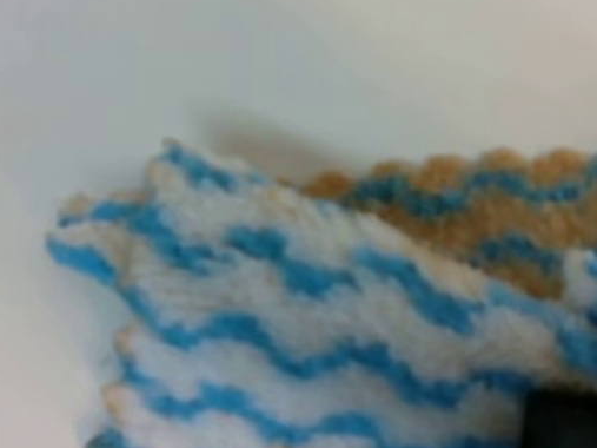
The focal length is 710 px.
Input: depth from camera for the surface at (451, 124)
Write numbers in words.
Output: fourteen centimetres
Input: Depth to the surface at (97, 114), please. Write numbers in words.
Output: fifteen centimetres
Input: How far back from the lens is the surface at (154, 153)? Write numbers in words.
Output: fourteen centimetres
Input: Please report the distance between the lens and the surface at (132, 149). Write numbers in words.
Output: fourteen centimetres
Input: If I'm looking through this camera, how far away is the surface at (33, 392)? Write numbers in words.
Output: fourteen centimetres
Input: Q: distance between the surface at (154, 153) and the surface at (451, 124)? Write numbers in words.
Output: six centimetres
